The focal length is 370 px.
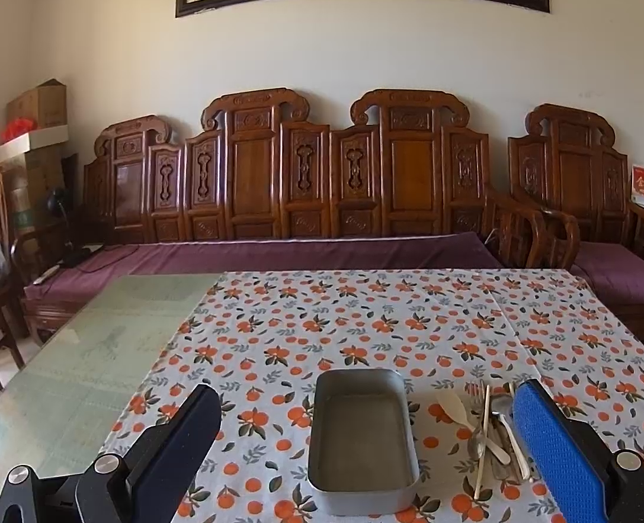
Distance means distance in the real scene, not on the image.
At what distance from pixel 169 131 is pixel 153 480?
6.124ft

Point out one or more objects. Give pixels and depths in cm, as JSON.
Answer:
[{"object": "orange-print tablecloth", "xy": [368, 330], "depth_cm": 69.4}, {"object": "metal tray", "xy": [362, 438], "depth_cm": 44.5}]

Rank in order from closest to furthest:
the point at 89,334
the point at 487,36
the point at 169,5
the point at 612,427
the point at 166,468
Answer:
the point at 166,468 < the point at 612,427 < the point at 89,334 < the point at 487,36 < the point at 169,5

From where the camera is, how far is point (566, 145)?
1367 mm

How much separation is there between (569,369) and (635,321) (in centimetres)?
77.7

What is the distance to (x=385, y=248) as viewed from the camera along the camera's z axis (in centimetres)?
139.7

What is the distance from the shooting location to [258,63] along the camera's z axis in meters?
1.50

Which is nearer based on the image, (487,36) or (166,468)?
(166,468)

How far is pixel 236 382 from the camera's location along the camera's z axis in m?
0.57

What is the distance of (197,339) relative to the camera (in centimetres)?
69.8

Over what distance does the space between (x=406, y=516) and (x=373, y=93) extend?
4.996 feet

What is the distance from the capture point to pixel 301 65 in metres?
1.49

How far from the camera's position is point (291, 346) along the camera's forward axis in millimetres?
662

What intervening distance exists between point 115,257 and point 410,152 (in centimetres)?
142.6

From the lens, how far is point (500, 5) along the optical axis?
1238 millimetres

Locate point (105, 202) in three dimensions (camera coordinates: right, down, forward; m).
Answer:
(-1.198, -0.335, 1.730)

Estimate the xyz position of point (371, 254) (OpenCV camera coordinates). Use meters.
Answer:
(0.184, -0.027, 1.348)

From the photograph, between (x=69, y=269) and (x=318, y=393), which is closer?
(x=318, y=393)
